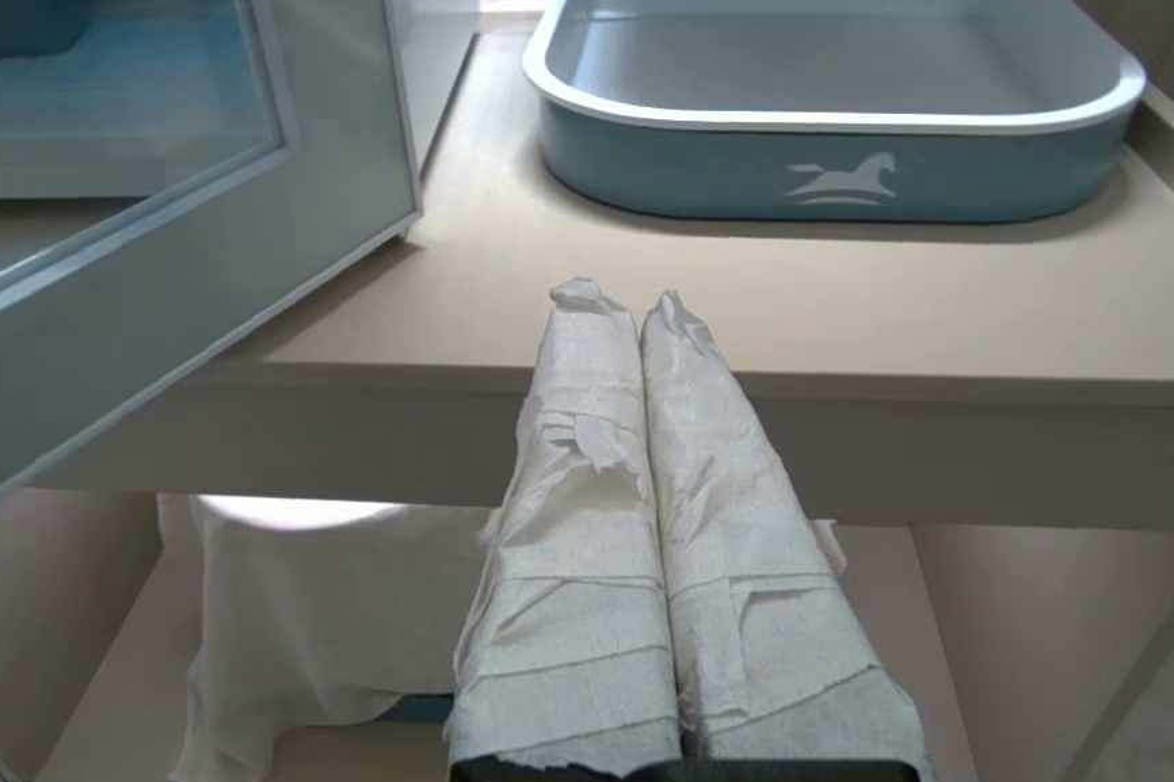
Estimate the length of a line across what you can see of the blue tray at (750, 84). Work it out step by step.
True size ≈ 33.4 cm
Edge pixels: (530, 84), (1146, 84)
Size in pixels = 1146 - 530 = 616 px
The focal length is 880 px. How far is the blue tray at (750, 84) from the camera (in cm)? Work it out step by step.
Depth = focal length · true size / size in pixels = 880 · 33.4 / 616 = 47.7 cm
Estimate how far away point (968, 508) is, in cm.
44.3
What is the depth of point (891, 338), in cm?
40.1
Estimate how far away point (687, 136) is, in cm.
45.9
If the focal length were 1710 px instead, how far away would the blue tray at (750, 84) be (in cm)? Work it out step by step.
Depth = focal length · true size / size in pixels = 1710 · 33.4 / 616 = 92.7 cm
